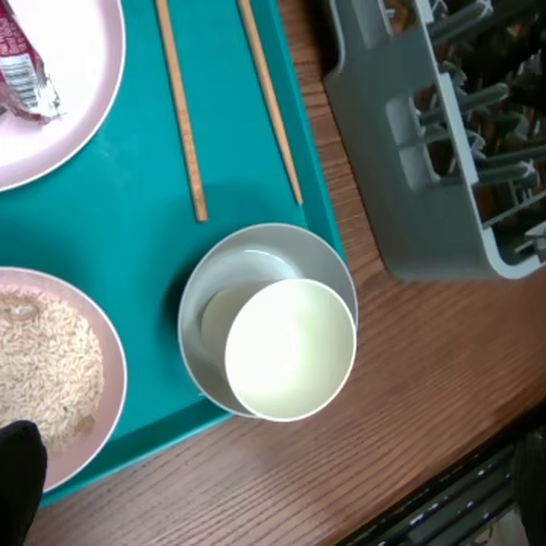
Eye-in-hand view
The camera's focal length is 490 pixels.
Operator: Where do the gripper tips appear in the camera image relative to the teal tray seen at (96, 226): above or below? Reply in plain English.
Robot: The gripper tips appear below the teal tray seen at (96, 226) in the camera image.
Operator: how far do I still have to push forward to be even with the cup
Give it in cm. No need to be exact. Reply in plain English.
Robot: 17 cm along the approach axis.
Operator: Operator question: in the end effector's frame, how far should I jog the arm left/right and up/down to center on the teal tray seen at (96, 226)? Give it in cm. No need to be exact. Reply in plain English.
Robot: Go 11 cm left and 3 cm down.
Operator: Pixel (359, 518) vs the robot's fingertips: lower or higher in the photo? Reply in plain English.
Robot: In the photo, pixel (359, 518) appears lower than the robot's fingertips.
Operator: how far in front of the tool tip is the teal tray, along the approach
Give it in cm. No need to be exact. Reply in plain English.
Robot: 21 cm.
